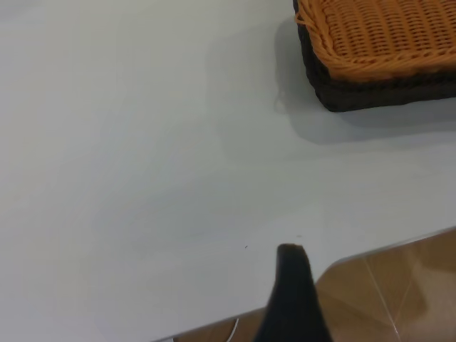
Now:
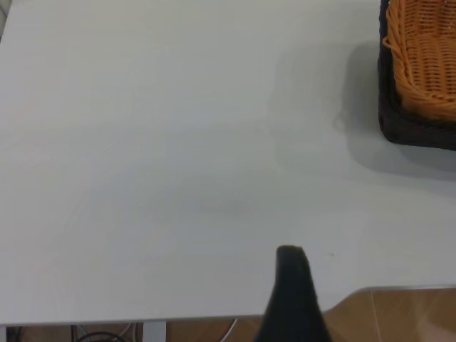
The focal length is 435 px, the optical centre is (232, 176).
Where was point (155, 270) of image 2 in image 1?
[131, 298]
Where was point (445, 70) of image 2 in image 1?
[367, 30]
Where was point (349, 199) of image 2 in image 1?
[305, 178]
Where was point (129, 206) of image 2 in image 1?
[89, 241]
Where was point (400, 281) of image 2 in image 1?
[371, 246]
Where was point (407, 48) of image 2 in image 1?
[326, 16]
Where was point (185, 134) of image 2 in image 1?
[130, 154]
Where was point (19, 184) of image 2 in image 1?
out of view
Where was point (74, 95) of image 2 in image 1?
[7, 142]
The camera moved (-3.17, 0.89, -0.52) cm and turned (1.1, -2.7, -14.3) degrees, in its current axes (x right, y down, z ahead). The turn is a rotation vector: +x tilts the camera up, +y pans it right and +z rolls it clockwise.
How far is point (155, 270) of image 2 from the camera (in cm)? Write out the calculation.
Same point in image 1: (131, 298)
Lens distortion: small
Corrected for the turn = (131, 298) rotated by (-1.1, 2.7, 14.3) degrees = (124, 279)
Parallax in x = 124 - 155 = -31 px
Pixels from centre = 124 - 232 = -108 px
Depth = (focal length · move right - pixels from centre · move ahead) / parallax = (435 · (-3.17) - (-108) · (-0.52)) / (-31) = (-1378.95 - 56.16) / (-31) = -1435.11 / (-31) = 46.3 cm
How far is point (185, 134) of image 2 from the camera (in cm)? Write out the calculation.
Same point in image 1: (130, 154)
Lens distortion: small
Corrected for the turn = (130, 154) rotated by (-1.1, 2.7, 14.3) degrees = (159, 141)
Parallax in x = 159 - 185 = -26 px
Pixels from centre = 159 - 232 = -73 px
Depth = (focal length · move right - pixels from centre · move ahead) / parallax = (435 · (-3.17) - (-73) · (-0.52)) / (-26) = (-1378.95 - 37.96) / (-26) = -1416.91 / (-26) = 54.5 cm
